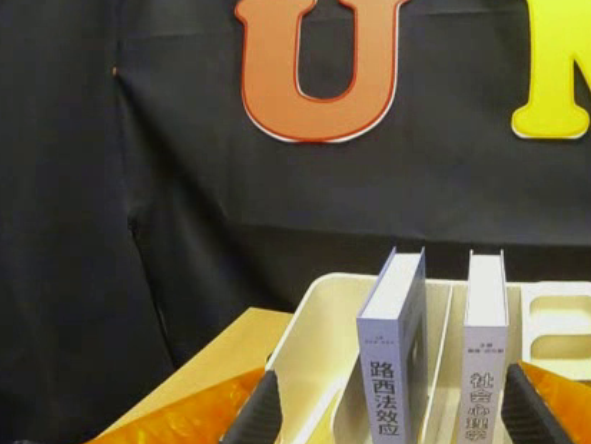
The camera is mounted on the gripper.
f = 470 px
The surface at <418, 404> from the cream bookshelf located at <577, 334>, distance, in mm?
173 mm
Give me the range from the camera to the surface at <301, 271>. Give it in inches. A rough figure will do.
29 in
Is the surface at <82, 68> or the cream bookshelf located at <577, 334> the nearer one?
the cream bookshelf located at <577, 334>
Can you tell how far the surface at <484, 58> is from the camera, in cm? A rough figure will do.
54 cm
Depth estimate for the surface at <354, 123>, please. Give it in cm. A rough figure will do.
64 cm
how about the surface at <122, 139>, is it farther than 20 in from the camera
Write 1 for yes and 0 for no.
1
